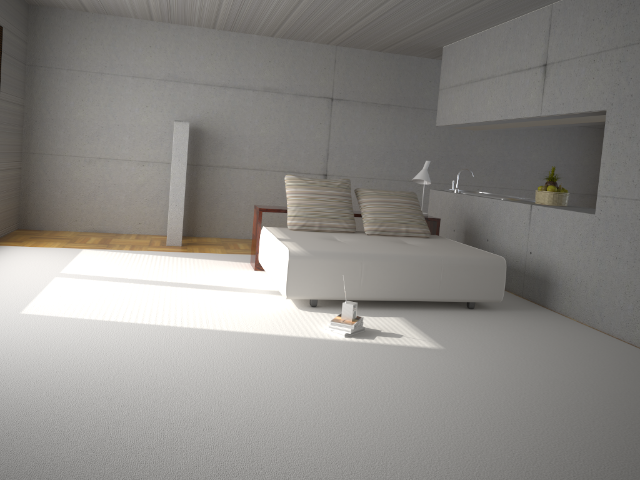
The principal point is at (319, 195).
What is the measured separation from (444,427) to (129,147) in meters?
6.60

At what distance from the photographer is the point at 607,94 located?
16.3 feet

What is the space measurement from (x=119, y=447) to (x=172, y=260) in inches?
167

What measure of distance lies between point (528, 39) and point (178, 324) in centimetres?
481

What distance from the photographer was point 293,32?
809 cm

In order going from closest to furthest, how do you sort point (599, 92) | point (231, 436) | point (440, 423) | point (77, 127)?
point (231, 436), point (440, 423), point (599, 92), point (77, 127)

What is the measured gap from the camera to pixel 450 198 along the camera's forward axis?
7.72 metres

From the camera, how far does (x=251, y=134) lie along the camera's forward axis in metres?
8.54

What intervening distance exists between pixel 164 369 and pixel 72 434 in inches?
32.7

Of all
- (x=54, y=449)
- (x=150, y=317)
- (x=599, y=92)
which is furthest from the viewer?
(x=599, y=92)

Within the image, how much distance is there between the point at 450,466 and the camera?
7.98 ft

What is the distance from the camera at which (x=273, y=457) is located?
2390 mm

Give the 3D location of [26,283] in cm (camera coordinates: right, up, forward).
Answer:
(-262, -78, 494)

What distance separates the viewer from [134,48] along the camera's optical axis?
8.03m

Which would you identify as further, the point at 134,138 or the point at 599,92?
the point at 134,138

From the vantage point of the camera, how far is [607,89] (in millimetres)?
4985

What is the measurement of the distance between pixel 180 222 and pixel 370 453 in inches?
215

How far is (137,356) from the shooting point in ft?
11.2

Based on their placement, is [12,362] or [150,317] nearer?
[12,362]

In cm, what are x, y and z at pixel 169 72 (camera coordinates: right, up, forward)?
(-223, 182, 817)

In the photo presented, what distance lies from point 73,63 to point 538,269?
669 cm

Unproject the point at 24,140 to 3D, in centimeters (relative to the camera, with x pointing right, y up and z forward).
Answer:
(-416, 77, 777)

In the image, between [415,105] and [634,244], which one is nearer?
[634,244]
